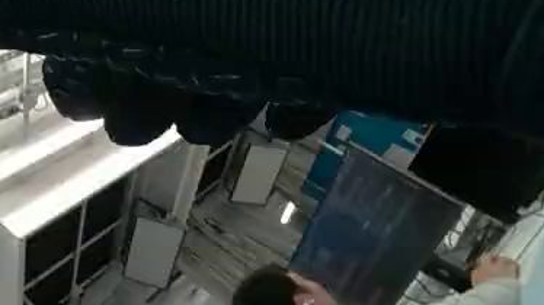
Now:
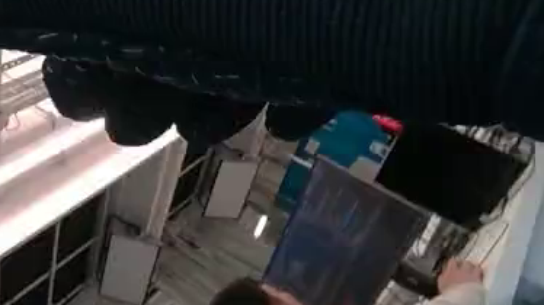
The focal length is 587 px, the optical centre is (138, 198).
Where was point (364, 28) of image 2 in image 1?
on the gripper
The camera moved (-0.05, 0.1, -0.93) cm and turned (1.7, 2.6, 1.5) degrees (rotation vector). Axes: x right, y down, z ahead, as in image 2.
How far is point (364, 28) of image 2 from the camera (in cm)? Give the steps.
Same point in image 1: it moves with the camera, so can't triangulate
Estimated depth ≈ 5.8 cm
